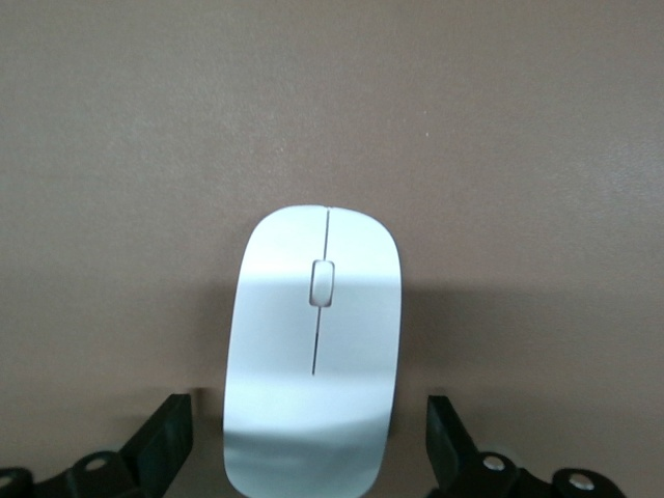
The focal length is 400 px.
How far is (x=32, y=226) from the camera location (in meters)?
0.148

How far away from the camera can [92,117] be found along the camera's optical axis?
14.8cm

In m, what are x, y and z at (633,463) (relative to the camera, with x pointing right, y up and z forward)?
(0.127, -0.089, 0.170)

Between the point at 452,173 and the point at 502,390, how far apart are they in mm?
91

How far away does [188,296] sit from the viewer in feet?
0.503

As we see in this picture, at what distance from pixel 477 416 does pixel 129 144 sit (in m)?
0.173

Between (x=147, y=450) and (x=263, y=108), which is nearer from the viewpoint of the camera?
(x=147, y=450)

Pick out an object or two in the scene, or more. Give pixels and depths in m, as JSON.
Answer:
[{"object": "mouse", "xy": [313, 348], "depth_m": 0.141}]

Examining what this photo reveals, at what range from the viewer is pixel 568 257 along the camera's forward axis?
164 mm

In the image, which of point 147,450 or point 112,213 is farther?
point 112,213

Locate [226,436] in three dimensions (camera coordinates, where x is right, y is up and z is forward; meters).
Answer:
(-0.039, -0.065, 0.142)

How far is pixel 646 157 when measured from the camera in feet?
0.538

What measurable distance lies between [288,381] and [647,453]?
15.8 cm

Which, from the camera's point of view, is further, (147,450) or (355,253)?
(355,253)

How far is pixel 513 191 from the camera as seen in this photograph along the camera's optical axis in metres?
0.161

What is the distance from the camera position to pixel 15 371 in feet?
0.492

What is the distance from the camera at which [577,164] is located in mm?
162

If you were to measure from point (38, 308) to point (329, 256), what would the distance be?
111 millimetres
